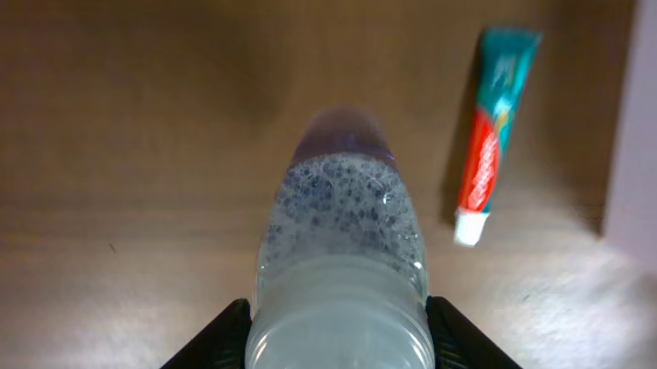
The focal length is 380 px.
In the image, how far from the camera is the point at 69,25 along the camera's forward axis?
0.859ft

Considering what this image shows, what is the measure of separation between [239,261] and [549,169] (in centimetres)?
24.0

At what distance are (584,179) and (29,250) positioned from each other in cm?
42.1

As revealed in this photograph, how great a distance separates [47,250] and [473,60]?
345mm

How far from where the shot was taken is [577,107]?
0.852ft

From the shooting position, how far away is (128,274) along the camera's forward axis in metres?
0.300

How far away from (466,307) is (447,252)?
5.0cm

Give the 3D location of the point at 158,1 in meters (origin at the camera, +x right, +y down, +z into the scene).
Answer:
(-0.113, -0.122, 0.256)

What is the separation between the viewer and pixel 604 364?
0.991 feet

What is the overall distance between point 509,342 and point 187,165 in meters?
0.287

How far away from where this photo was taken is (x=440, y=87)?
261 mm

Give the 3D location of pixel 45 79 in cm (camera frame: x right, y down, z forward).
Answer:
(-19.7, -7.4, 27.0)

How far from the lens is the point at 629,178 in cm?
26.6

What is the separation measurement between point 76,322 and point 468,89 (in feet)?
1.150

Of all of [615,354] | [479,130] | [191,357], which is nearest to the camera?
[191,357]

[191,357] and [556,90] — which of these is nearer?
[191,357]

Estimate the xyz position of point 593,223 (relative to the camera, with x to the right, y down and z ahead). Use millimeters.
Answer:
(200, 29, 277)

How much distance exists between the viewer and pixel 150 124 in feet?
0.900

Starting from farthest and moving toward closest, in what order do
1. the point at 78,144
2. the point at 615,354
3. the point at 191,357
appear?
the point at 615,354, the point at 78,144, the point at 191,357

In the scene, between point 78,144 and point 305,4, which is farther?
point 78,144

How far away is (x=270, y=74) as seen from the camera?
0.264 m

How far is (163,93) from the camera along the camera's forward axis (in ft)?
0.883

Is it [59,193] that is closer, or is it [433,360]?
[433,360]
